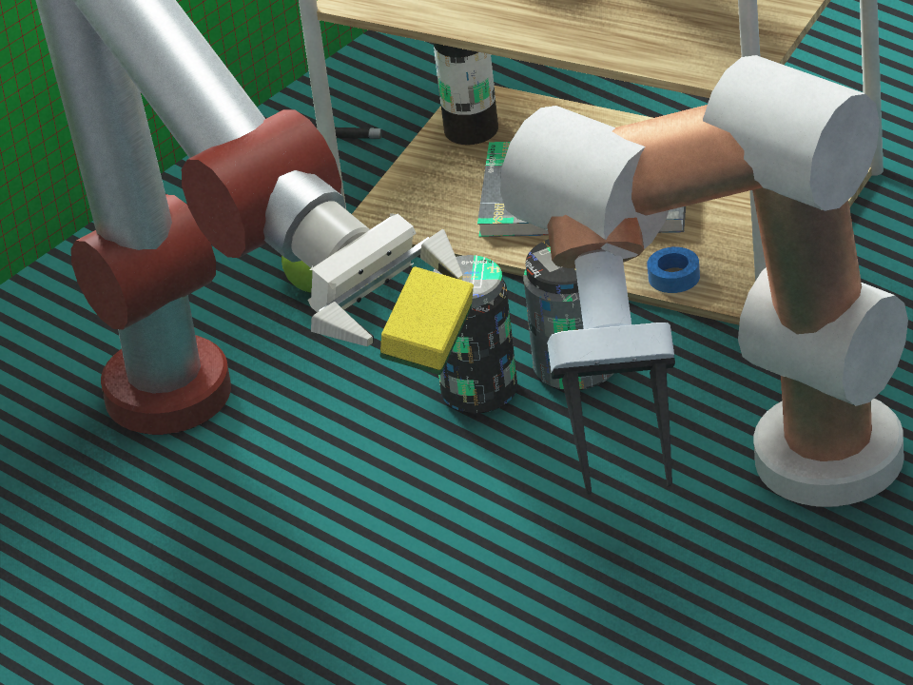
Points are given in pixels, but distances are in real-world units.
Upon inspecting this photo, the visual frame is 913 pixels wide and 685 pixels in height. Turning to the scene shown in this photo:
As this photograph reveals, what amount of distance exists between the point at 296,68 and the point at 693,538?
1.04 m

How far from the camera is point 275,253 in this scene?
13.339 ft

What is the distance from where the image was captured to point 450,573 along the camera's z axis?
3.64 meters

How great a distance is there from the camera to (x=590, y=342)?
3432 mm

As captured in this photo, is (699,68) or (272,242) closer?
(272,242)

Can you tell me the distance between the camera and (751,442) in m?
3.75

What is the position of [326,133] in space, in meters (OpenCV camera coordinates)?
(-0.135, -0.217, 3.986)

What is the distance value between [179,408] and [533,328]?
0.36 metres

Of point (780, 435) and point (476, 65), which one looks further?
point (476, 65)

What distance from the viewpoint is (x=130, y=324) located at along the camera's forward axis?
376.8cm

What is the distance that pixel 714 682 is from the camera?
11.436 feet

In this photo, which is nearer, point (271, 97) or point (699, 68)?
point (699, 68)

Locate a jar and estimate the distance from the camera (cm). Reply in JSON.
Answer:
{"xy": [481, 344], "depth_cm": 376.2}

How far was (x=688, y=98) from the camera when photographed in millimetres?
4216

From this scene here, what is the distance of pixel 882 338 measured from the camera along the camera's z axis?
3583 millimetres

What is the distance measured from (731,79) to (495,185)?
2.258 feet

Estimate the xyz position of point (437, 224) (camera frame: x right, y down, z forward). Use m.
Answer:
(-0.020, -0.126, 4.061)

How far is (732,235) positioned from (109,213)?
26.95 inches
